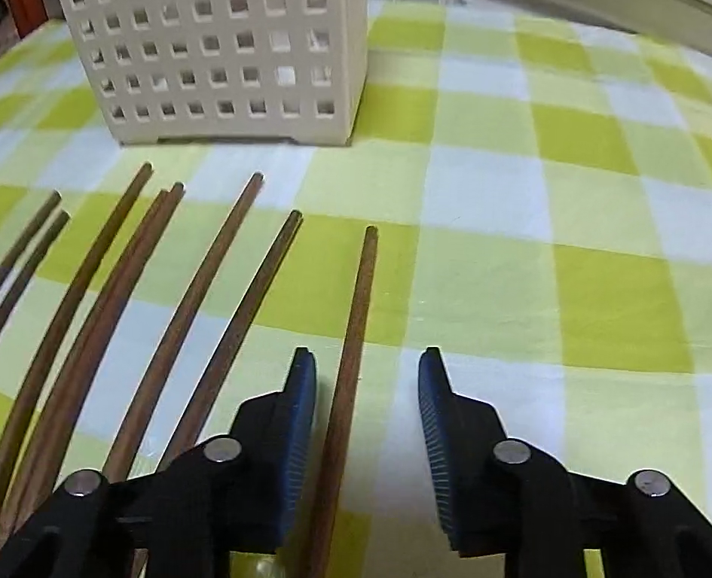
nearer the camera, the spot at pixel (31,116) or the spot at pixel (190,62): The spot at pixel (190,62)
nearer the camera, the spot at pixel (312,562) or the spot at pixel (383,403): The spot at pixel (312,562)
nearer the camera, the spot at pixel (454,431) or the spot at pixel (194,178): The spot at pixel (454,431)
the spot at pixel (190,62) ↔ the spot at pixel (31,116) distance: 20.2cm
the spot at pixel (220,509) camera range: 7.1cm
